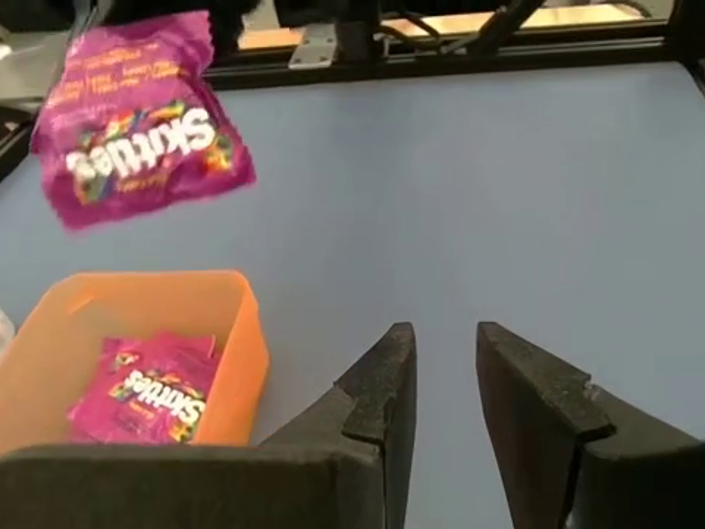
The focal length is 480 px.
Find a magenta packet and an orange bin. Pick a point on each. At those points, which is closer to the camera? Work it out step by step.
Magenta packet: pixel (138, 147), depth ≈ 18.0 cm
Orange bin: pixel (194, 303), depth ≈ 29.2 cm
Compare the depths: 18.0 < 29.2
Closer to the camera: magenta packet
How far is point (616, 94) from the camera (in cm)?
48.9
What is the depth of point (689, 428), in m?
0.254
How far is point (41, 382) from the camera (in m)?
0.266
